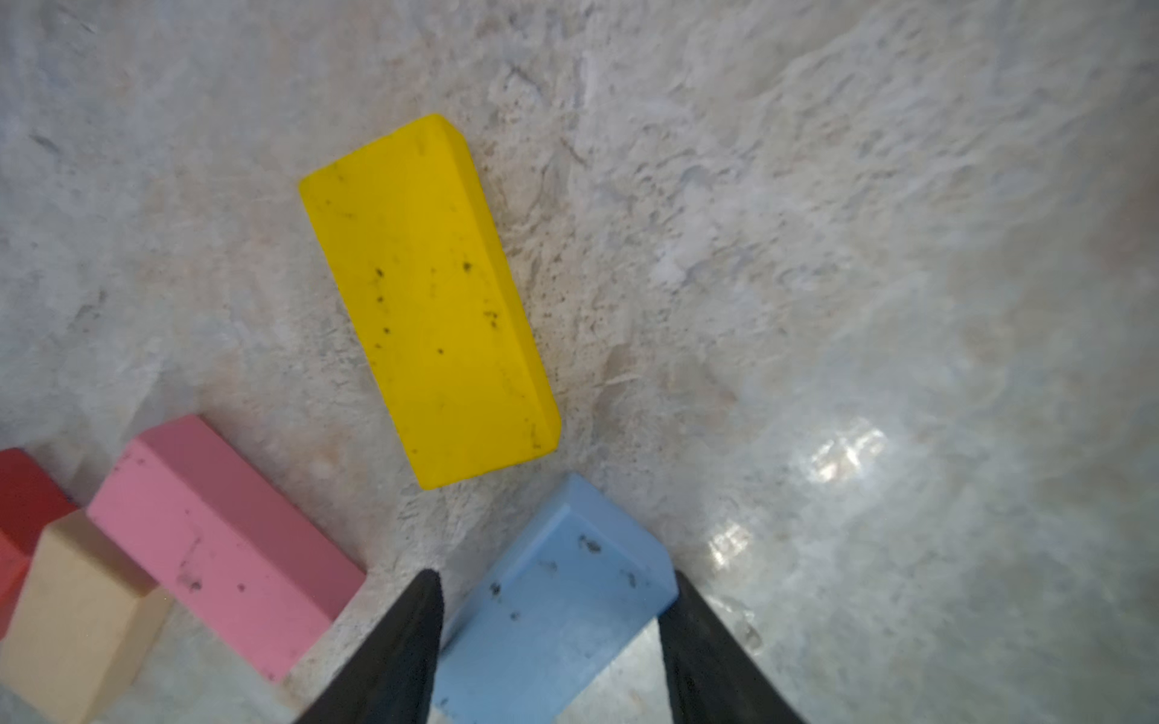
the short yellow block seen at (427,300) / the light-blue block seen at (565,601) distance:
6 centimeters
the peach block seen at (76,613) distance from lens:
11 centimeters
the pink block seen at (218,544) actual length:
6 centimeters
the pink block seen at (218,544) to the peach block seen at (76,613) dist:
5 centimeters
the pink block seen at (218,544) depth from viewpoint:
9 centimeters
